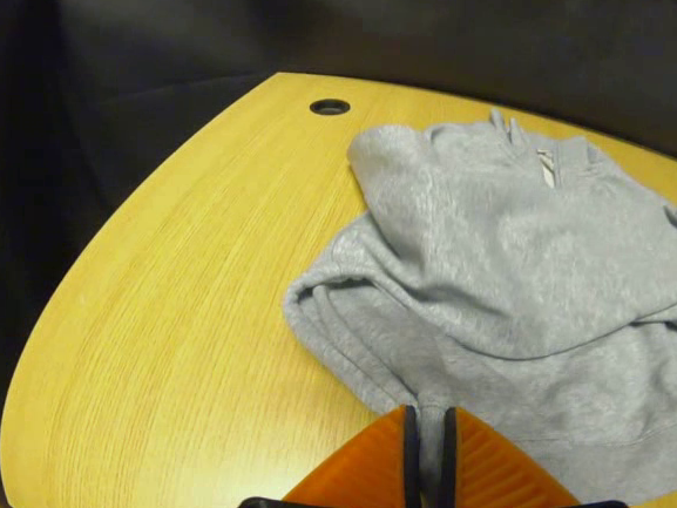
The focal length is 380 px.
The spot at (571, 338) and the spot at (609, 33) differ in depth, and the closer of them is the spot at (571, 338).
The collar at (543, 164) has a depth from the camera of 36.6cm.
The grey sweatshirt at (543, 299) appears at a camera distance of 22.9cm.
